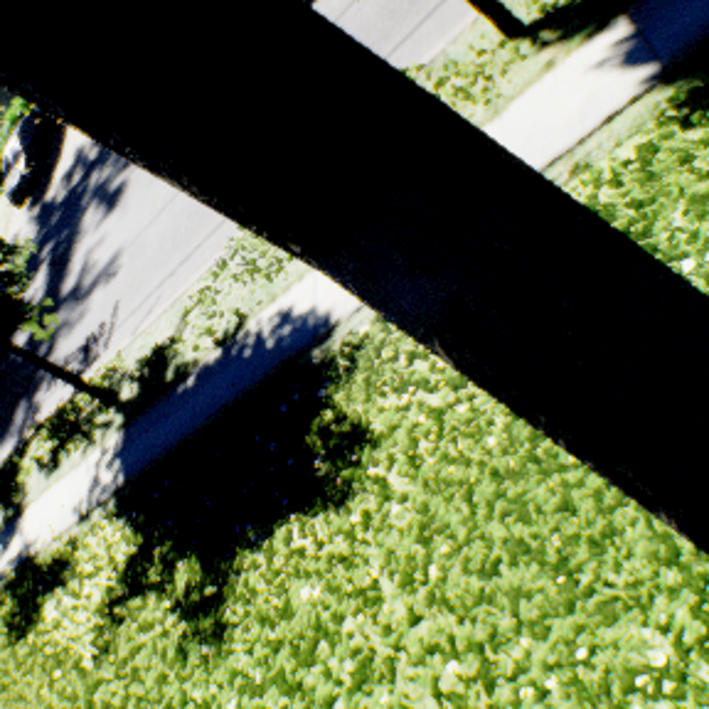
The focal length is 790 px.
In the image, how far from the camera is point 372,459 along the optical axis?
6539 mm

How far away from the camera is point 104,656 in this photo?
813 cm

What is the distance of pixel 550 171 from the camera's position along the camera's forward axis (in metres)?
6.70

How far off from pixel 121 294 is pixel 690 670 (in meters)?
12.6

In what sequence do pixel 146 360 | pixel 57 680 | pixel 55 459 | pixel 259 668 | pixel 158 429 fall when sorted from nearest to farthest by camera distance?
pixel 259 668, pixel 57 680, pixel 158 429, pixel 146 360, pixel 55 459

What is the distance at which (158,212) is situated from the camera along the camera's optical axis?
50.7 feet

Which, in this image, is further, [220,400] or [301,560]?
[220,400]

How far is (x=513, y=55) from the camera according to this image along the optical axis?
7.95 meters

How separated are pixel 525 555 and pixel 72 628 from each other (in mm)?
6288

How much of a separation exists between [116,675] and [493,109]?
6.57 meters

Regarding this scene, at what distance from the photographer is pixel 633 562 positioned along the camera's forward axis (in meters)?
4.39

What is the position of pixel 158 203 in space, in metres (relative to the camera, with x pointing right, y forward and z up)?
(-4.12, 15.81, 3.18)

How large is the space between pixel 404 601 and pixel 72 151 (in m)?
26.0

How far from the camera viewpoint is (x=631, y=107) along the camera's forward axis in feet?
20.8

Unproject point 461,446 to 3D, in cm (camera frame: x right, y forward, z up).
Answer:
(70, 580, -61)

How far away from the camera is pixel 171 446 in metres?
9.69

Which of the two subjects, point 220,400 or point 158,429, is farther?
point 158,429

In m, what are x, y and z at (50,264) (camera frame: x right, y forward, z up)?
(-8.77, 21.46, 2.58)

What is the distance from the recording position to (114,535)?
9.75 meters

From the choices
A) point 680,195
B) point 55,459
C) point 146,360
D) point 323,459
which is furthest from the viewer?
point 55,459

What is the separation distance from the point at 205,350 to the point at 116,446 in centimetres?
210

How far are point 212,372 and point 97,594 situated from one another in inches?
114

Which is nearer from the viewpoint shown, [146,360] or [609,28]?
[609,28]
